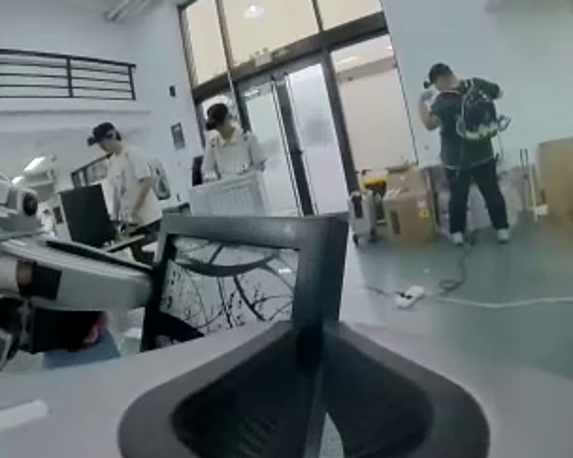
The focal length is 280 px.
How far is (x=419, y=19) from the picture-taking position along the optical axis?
2.632 metres

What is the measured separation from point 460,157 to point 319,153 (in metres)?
2.219

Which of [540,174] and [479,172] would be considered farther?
[540,174]

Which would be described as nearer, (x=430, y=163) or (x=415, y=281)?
(x=415, y=281)

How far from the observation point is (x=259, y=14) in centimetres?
374.0

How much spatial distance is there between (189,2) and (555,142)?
6.218 m

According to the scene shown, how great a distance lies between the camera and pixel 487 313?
1.391 meters

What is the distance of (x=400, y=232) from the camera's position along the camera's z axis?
2.807 metres

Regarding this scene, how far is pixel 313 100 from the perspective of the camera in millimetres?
3818

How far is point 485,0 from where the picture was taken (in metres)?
2.034

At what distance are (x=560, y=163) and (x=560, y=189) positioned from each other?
301mm

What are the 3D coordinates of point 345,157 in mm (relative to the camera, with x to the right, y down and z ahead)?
(836, -997, 3864)

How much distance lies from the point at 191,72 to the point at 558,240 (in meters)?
5.823

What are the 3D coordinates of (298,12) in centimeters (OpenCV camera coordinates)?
(13.9, -315.4, 344.2)

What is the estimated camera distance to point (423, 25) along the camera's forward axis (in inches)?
103.64

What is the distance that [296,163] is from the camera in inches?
166.31

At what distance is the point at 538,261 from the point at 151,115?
601.6 cm

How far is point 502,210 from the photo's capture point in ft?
6.829

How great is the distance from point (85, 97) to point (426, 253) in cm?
574.7

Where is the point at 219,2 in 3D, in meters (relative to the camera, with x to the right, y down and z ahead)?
(-1.243, -3.859, 3.967)

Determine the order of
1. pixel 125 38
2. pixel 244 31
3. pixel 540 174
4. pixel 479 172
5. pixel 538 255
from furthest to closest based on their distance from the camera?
1. pixel 125 38
2. pixel 244 31
3. pixel 540 174
4. pixel 479 172
5. pixel 538 255

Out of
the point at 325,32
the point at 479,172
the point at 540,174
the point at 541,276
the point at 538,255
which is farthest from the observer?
the point at 325,32

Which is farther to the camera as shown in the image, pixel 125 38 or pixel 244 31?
pixel 125 38
